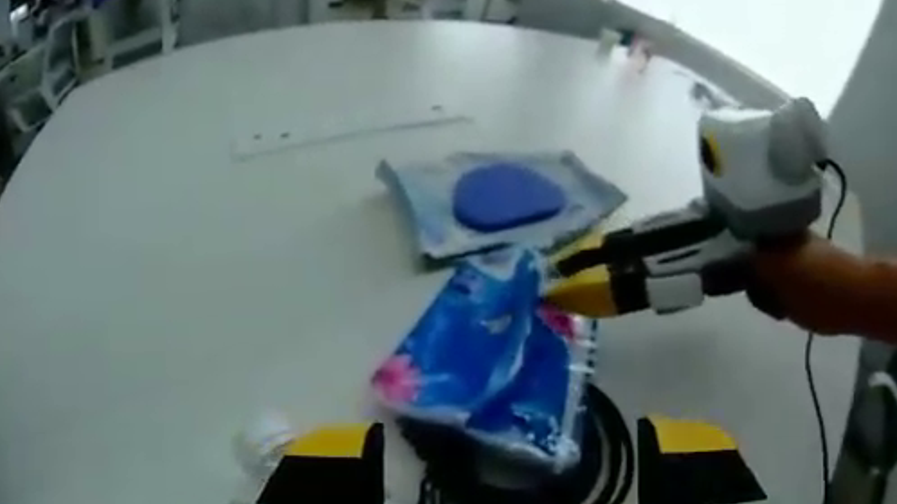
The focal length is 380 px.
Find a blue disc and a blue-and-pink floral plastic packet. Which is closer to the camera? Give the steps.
Blue disc: at (498, 197), depth: about 33.4 cm
Blue-and-pink floral plastic packet: at (494, 362), depth: about 19.8 cm
Compare the depths: 19.8 < 33.4
Answer: blue-and-pink floral plastic packet
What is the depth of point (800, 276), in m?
0.168
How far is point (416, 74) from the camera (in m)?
0.548
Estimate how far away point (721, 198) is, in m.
0.196
